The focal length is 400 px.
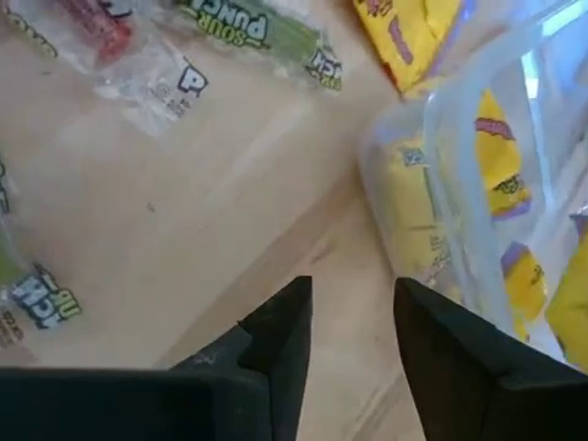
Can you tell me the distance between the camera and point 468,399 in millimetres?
63

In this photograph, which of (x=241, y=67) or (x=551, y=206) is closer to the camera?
(x=241, y=67)

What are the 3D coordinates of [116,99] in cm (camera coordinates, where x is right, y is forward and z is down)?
(-5.1, 11.8, -3.5)

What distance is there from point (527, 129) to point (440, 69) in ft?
0.327

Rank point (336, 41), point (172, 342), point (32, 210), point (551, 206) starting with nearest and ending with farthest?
point (32, 210) < point (172, 342) < point (336, 41) < point (551, 206)

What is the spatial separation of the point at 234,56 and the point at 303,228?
0.223 ft

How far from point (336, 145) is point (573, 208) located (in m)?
0.251

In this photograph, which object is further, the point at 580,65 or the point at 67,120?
the point at 580,65

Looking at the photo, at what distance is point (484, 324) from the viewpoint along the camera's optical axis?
7.2 centimetres

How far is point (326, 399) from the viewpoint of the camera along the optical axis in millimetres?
177

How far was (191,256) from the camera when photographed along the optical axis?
13.6cm

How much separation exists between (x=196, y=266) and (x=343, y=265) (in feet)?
0.219

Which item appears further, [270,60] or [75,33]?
[270,60]

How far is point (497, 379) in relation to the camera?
5.4 centimetres

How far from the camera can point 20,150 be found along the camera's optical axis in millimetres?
107

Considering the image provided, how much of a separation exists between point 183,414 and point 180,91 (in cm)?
11.2

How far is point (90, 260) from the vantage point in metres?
0.119

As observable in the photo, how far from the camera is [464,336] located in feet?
0.221

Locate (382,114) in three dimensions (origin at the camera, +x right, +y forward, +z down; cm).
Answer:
(4.0, 17.8, -4.8)

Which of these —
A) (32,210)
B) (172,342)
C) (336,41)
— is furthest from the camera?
(336,41)

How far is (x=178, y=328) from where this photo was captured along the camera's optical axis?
5.32 inches

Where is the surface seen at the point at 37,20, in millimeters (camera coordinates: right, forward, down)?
(-66, 106, -52)
